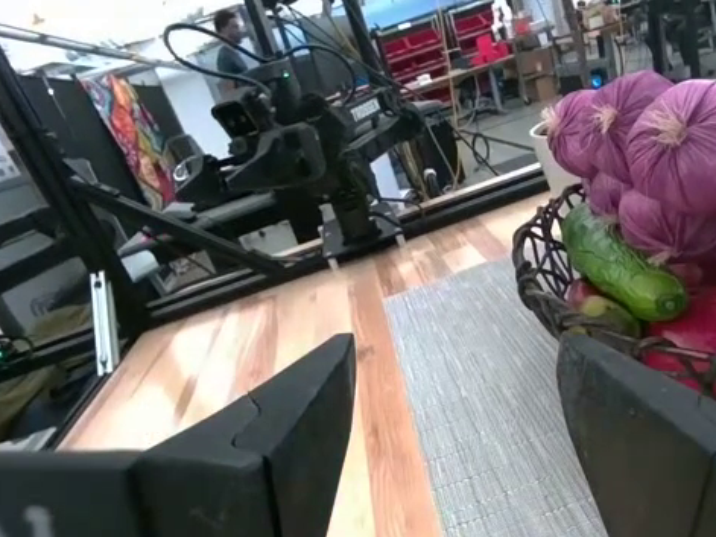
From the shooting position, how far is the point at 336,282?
0.714m

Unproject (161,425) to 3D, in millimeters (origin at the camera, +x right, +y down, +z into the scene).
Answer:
(-188, 151, 492)

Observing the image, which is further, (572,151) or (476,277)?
(476,277)

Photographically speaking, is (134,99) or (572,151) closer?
(572,151)

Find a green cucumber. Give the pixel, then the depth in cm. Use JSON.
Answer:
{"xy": [614, 265], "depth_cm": 25.3}

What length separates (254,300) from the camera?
76.6 centimetres

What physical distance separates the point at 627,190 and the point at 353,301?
16.58 inches

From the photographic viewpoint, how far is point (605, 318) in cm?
24.5

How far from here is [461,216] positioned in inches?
31.14

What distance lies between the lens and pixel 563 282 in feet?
1.048

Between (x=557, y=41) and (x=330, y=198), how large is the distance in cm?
419.9

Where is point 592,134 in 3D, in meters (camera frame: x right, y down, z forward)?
(0.121, -0.069, 0.243)

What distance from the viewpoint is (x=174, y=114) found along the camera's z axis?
368.4 centimetres

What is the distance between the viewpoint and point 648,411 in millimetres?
66

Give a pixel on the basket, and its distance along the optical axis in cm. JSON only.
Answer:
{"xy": [631, 341], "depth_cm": 20.6}

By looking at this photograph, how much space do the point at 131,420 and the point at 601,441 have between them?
53.7cm

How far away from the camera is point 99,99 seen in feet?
11.369

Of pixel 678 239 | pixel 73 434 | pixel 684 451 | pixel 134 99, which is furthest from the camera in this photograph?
pixel 134 99

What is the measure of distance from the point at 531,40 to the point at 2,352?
446.4cm
